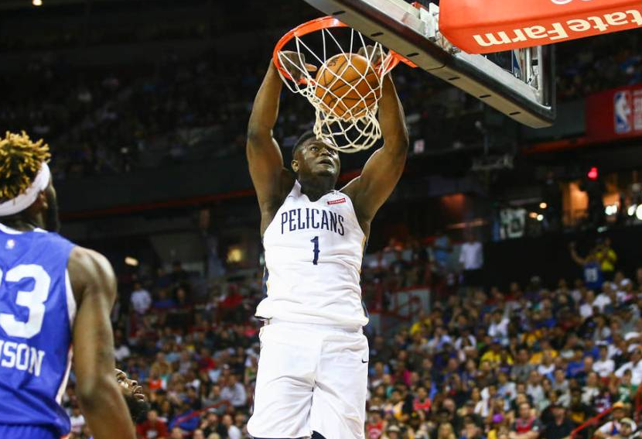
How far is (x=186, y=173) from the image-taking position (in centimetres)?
2555

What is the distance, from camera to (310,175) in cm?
595

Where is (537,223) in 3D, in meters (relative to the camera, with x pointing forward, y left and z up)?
(22.50, -4.51, -0.08)

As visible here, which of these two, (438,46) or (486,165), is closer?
(438,46)

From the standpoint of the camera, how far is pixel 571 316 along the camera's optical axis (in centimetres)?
1755

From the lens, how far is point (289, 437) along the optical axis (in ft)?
17.6

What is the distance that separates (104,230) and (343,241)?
23.4 metres

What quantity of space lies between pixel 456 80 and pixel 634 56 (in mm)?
17639

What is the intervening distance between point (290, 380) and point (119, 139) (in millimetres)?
22504

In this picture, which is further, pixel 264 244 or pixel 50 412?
pixel 264 244

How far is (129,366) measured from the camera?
20499mm

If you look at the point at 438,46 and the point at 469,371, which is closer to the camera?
the point at 438,46

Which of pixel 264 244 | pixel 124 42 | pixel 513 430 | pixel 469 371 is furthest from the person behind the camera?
pixel 124 42

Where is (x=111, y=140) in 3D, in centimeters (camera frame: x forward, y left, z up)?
(2739, 533, 201)

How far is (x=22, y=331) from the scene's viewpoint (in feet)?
11.1

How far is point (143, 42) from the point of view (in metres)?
30.2

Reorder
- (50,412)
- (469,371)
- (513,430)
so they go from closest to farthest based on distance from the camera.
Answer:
1. (50,412)
2. (513,430)
3. (469,371)

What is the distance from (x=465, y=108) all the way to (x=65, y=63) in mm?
13084

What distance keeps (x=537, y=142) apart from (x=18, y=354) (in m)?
20.6

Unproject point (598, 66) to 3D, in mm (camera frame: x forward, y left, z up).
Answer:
(23443, -5992, 3310)

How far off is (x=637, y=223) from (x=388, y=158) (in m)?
15.7

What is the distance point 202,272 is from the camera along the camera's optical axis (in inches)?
1061

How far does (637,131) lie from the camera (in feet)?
70.6
